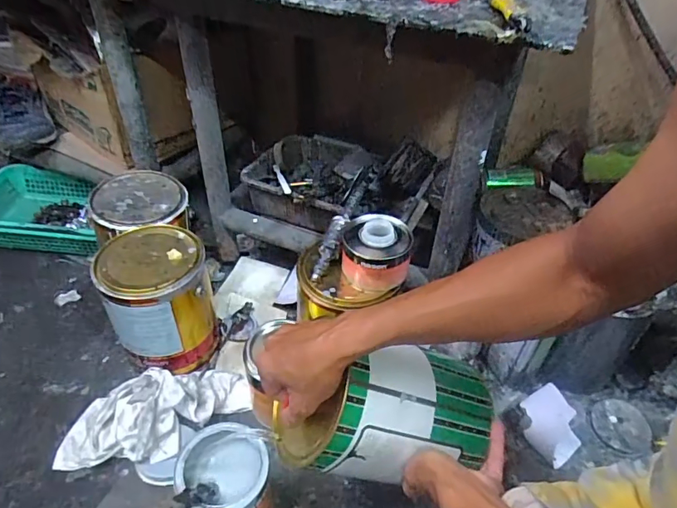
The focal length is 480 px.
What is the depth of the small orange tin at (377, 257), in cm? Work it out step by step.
Endpoints: (376, 213), (376, 292)
Real size ≈ 11.6 cm
Size in the image = 292 - 213 = 79 px
Depth = focal length · real size / size in the image = 480 · 11.6 / 79 = 70.5 cm
